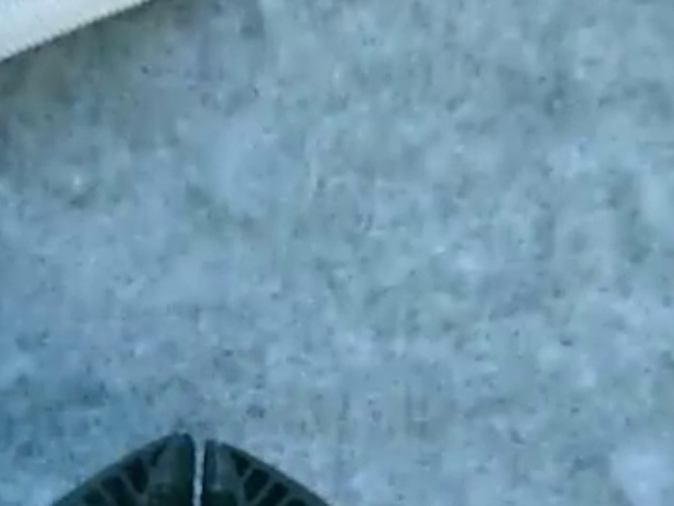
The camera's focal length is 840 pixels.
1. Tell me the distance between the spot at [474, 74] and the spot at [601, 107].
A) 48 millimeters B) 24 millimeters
B
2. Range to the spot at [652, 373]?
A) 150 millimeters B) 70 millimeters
A
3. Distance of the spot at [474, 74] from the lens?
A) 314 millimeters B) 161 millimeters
B
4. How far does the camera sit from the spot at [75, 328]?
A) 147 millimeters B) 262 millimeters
A
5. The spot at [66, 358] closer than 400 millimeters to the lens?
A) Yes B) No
A
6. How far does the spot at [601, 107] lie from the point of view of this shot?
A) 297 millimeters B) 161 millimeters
B
